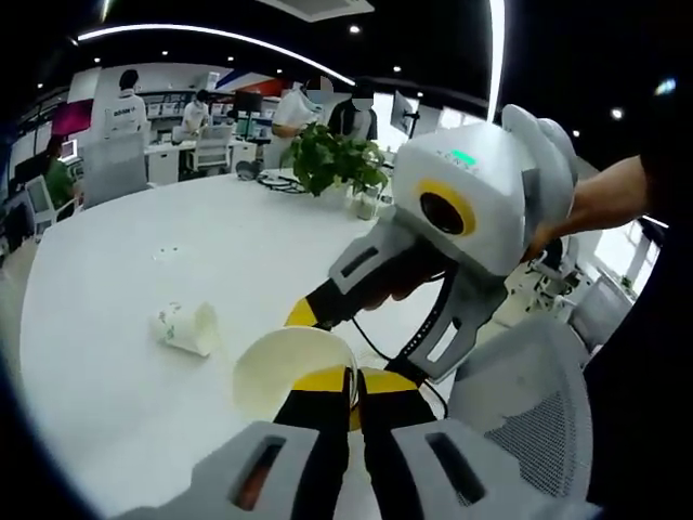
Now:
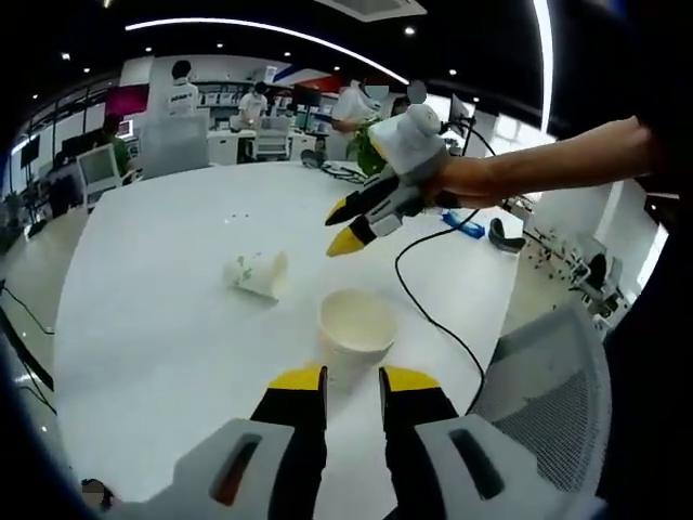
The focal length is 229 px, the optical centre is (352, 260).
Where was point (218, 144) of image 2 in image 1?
[159, 159]
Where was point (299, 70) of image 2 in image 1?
[242, 75]
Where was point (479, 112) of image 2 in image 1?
[422, 106]
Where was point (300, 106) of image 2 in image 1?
[241, 113]
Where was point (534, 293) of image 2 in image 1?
hidden
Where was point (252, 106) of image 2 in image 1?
[194, 116]
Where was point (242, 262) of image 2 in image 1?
[163, 319]
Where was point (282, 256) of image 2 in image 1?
[205, 308]
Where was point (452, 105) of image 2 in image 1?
[394, 102]
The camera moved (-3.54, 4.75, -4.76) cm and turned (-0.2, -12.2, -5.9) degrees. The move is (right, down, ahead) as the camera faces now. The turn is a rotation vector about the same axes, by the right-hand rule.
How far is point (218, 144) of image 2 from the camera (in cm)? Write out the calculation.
Same point in image 1: (159, 159)
Lens distortion: too large to triangulate
Estimated depth ≈ 213.4 cm
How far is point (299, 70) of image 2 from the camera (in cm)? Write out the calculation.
Same point in image 1: (242, 75)
Lens distortion: too large to triangulate
Estimated depth ≈ 419.9 cm
